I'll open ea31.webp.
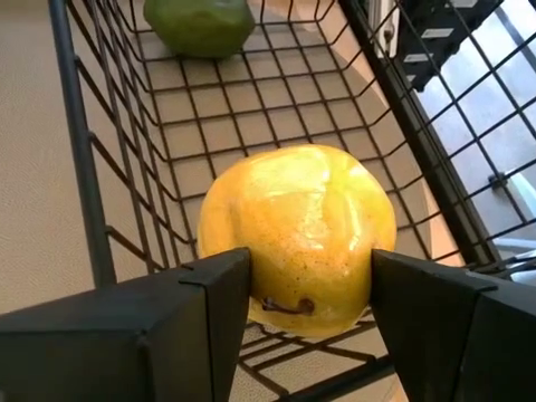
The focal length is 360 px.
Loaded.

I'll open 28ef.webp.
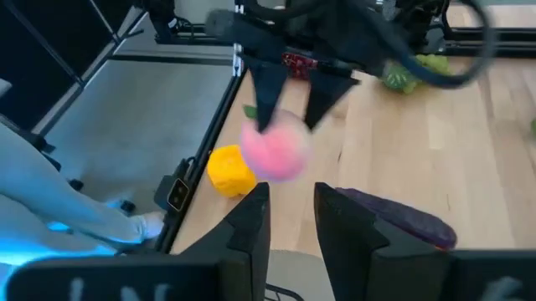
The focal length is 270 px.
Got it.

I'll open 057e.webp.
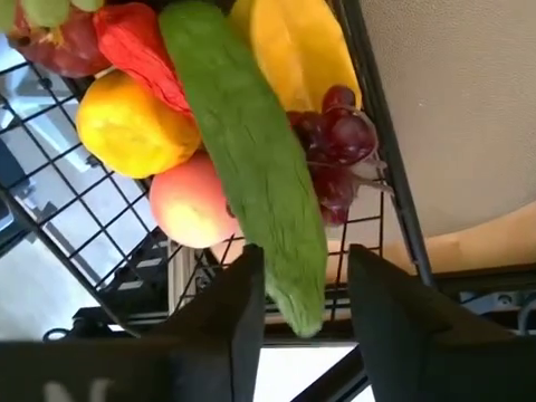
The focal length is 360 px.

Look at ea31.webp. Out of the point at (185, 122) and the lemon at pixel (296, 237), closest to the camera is the lemon at pixel (296, 237).
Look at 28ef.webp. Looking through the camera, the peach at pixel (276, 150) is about ten inches away.
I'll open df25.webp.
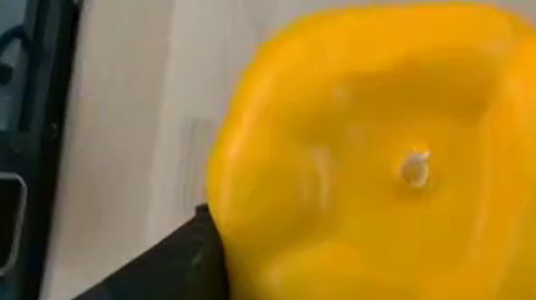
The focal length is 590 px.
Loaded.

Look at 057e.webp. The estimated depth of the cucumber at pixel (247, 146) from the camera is six inches.
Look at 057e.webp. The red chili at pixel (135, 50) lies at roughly seven inches from the camera.
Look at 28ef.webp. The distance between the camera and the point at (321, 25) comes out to eight inches.
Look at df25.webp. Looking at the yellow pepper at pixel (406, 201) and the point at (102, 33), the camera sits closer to the yellow pepper at pixel (406, 201).
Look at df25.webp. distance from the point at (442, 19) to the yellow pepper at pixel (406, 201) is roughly one inch
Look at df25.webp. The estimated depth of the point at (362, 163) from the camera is three inches.
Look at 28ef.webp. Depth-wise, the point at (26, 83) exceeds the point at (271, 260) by fifty-one inches.
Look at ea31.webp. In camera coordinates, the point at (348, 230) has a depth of four inches.
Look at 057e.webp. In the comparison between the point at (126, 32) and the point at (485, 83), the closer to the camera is the point at (126, 32).
